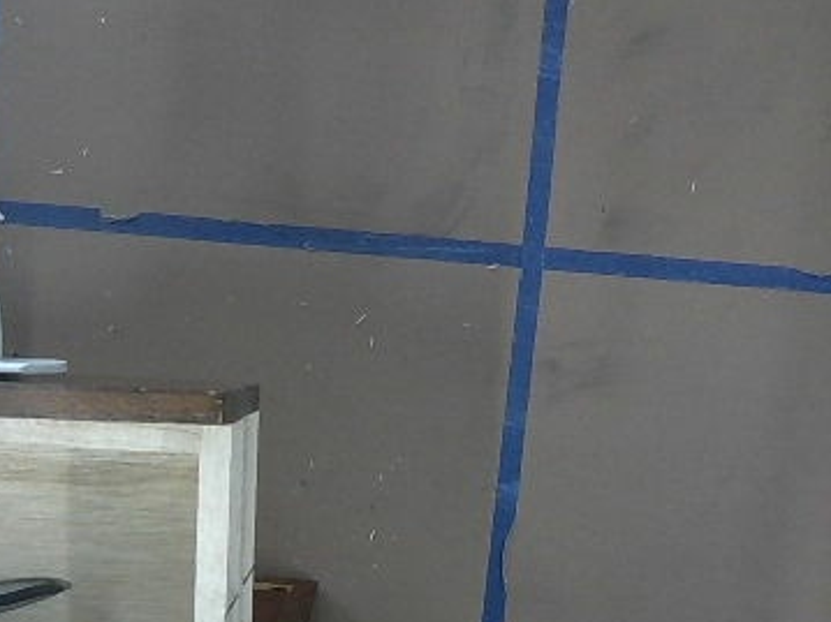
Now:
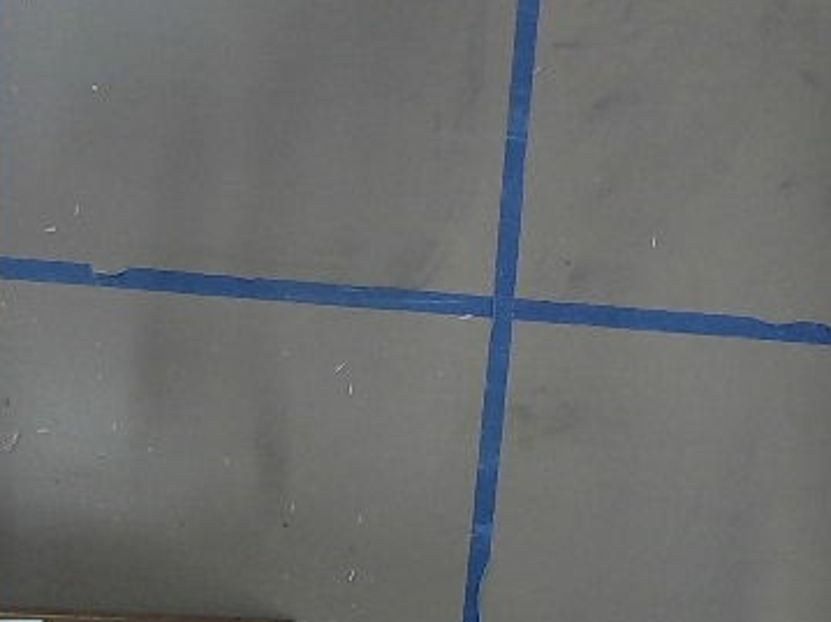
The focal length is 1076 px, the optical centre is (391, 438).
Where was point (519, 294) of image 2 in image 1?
[550, 243]
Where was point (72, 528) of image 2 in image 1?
hidden
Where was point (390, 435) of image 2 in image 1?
[412, 390]
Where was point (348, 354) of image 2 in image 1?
[369, 305]
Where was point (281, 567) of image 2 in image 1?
[299, 526]
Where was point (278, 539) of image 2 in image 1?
[296, 497]
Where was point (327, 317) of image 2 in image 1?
[348, 266]
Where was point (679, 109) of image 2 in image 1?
[723, 45]
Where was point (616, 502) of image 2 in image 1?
[648, 461]
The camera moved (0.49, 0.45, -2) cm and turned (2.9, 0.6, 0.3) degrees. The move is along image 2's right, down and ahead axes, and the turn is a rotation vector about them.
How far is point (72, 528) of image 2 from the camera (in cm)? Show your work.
In image 1: hidden, so can't triangulate
Estimated depth ≈ 50.1 cm
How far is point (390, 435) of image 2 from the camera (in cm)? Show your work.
In image 1: (412, 390)
Lens distortion: small
Without the rotation = (412, 390) rotated by (-2.9, -0.6, -0.3) degrees = (401, 444)
Disparity in x = 401 − 390 = 11 px
Pixels from centre = 401 − 391 = 10 px
Depth = (focal length × move right − pixels from centre × move ahead) / disparity = (1076 × 0.49 − 10 × (-2)) / 11 = (527.24 − (-20)) / 11 = 547.24 / 11 = 49.7 cm
